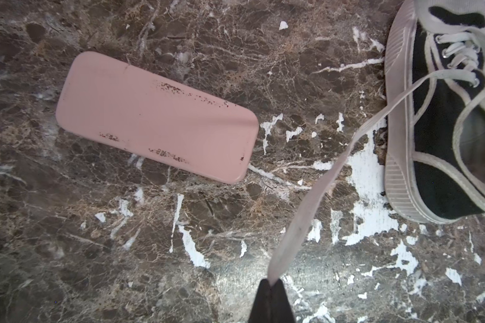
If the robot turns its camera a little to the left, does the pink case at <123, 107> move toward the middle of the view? yes
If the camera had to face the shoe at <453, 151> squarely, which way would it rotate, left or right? right
